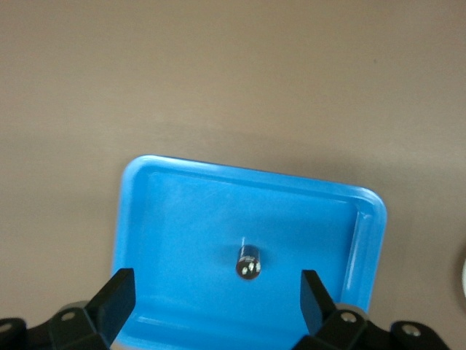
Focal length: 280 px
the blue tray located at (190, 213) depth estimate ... 383 mm.
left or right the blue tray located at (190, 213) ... Left.
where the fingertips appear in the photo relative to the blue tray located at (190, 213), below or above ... Below.
